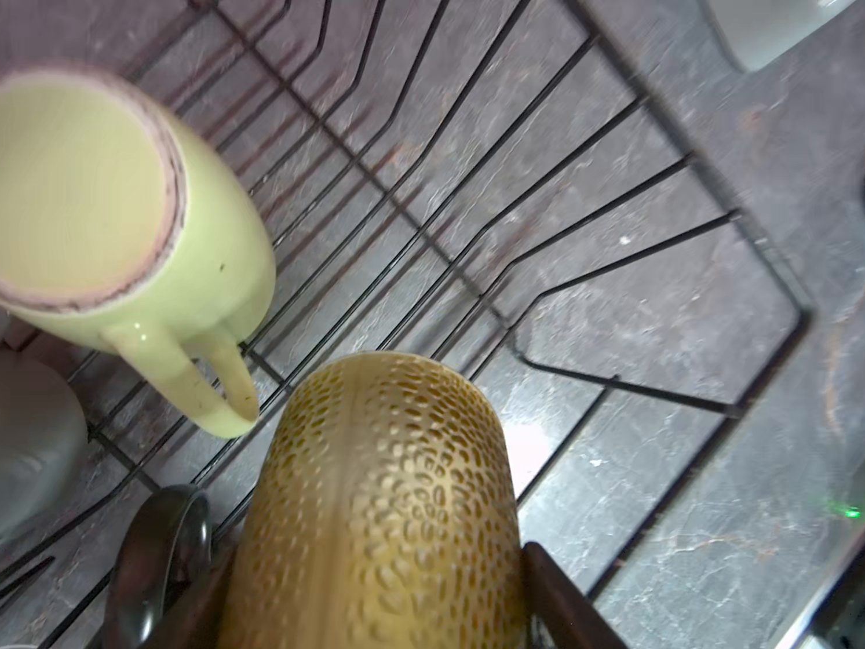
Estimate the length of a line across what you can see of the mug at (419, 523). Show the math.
True span ≈ 5.8 cm
Edges: (245, 523), (517, 523)
Apparent span = 517 - 245 = 272 px
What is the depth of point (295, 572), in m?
0.068
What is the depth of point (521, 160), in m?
0.250
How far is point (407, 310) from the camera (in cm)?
23.9
